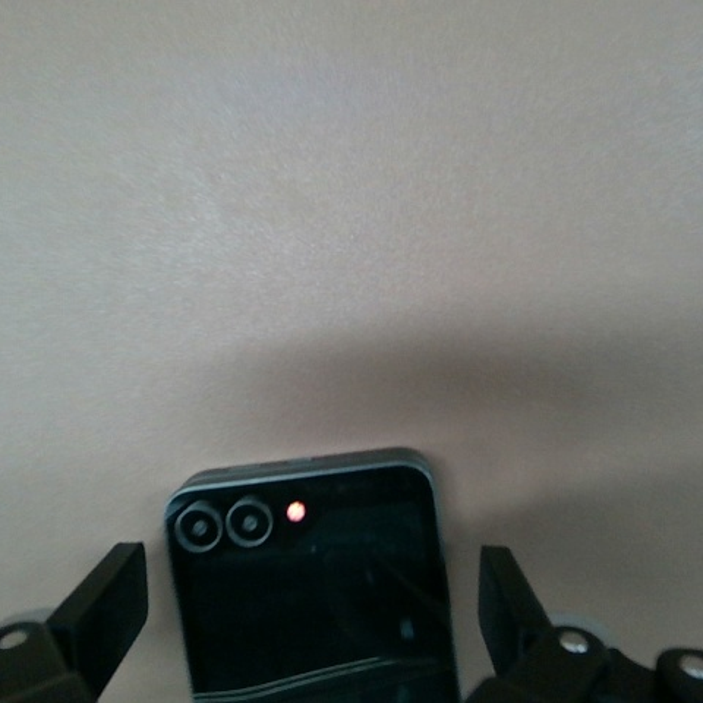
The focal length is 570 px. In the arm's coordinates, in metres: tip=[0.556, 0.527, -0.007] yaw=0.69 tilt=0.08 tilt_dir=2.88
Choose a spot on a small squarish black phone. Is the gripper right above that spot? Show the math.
Small squarish black phone: pixel (308, 579)
Going straight down, the gripper lands at: (317, 560)
Gap right in the picture ~ -0.001 m
Gap up in the picture ~ 0.002 m
Picture right, in the arm's axes = (cos(yaw), sin(yaw)) = (cos(0.69), sin(0.69)) = (0.771, 0.637)
Picture up, in the arm's axes = (-sin(yaw), cos(yaw)) = (-0.637, 0.771)
Move = gap right * picture right + gap up * picture up = -0.001 * (0.771, 0.637) + 0.002 * (-0.637, 0.771) = (-0.002, 0.001) m
Goal = tip + move = (0.556, 0.527) + (-0.002, 0.001) = (0.554, 0.528) m
Length of the move = sqrt((-0.002)**2 + 0.001**2) = 0.002 m
Lined up (within 0.02 m)? 0.002 < 0.02, so yes
